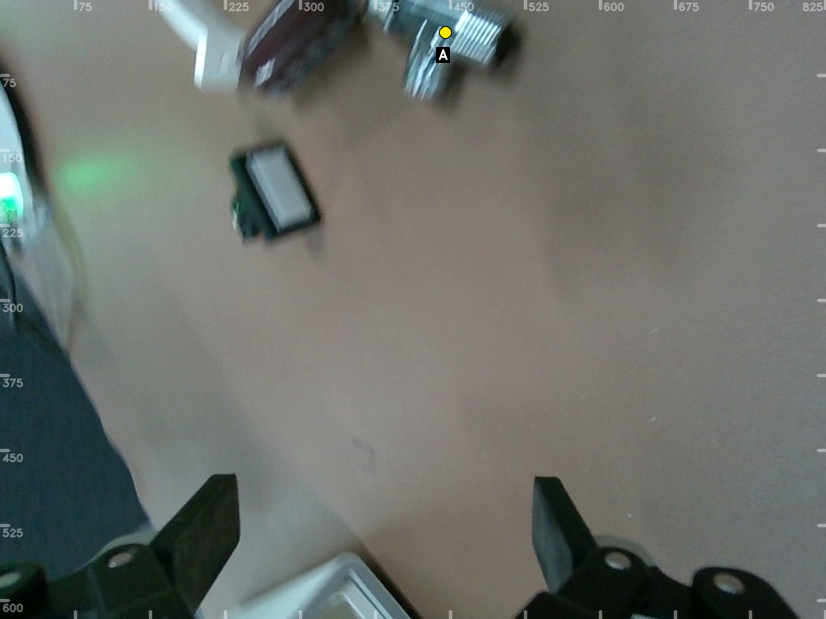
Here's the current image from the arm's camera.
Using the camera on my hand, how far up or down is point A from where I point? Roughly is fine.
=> 17cm up
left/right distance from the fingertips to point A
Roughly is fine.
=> 2cm right
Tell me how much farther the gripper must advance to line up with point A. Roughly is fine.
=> 4cm
